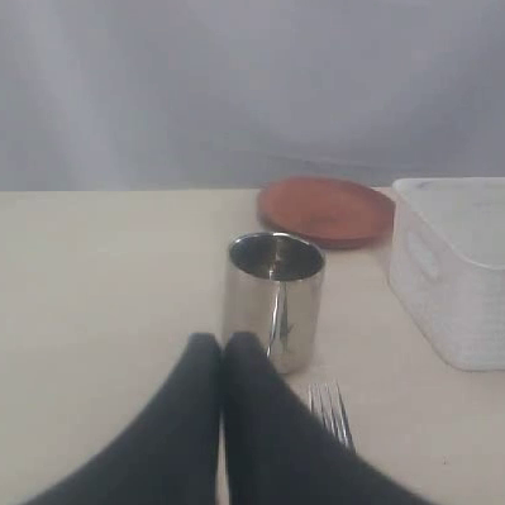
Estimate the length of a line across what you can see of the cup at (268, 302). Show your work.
Physical size ≈ 6.3 cm
Edge pixels: (225, 299), (319, 307)
Size in the image = √((319 - 225)² + (307 - 299)²) = 94 px
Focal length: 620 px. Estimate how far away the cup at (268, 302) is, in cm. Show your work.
Depth = focal length · physical size / size in the image = 620 · 6.3 / 94 = 41.6 cm
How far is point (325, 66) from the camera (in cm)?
107.1
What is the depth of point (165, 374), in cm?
43.7
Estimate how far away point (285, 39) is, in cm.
104.1
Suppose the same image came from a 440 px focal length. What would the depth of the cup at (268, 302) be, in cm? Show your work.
Depth = focal length · physical size / size in the image = 440 · 6.3 / 94 = 29.5 cm
